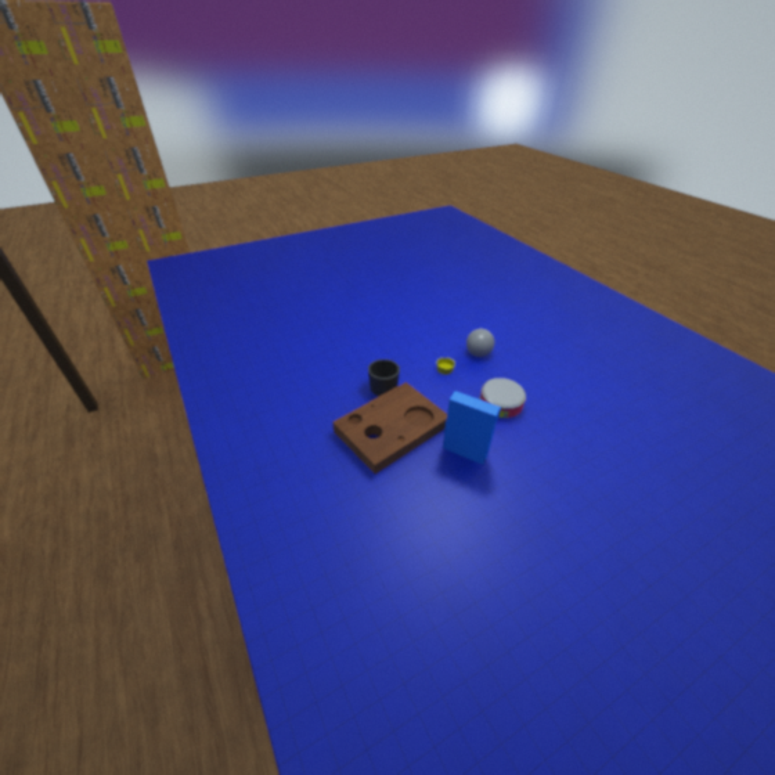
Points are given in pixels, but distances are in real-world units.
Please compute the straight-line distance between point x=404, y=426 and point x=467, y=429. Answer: Roughly 4.6 in
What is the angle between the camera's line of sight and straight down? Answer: Roughly 49°
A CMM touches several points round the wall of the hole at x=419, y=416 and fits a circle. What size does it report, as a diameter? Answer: Roughly 2.1 in
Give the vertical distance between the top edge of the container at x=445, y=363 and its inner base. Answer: Roughly 0.6 in
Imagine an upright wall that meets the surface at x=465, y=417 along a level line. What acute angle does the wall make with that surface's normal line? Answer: Roughly 90°
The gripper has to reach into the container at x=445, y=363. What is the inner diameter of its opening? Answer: Roughly 1.5 in
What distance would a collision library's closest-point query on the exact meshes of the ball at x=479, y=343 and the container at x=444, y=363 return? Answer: Roughly 2.0 in
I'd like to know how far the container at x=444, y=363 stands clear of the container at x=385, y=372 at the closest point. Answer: Roughly 3.8 in
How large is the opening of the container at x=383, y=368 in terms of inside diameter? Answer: Roughly 2.2 in
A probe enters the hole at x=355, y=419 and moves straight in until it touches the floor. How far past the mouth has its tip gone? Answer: Roughly 0.4 in
